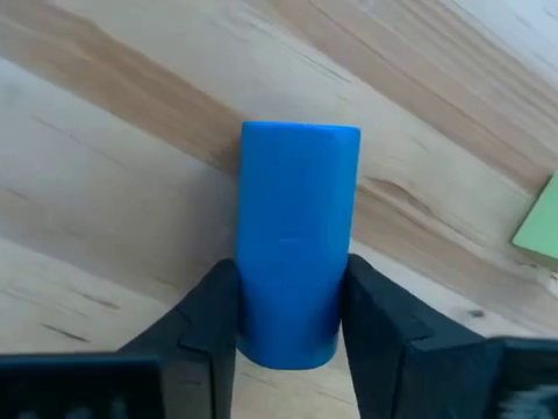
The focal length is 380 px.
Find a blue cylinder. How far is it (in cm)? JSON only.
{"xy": [300, 156], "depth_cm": 8.5}
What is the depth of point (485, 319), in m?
0.14
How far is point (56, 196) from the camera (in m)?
0.10
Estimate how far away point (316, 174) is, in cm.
8.6
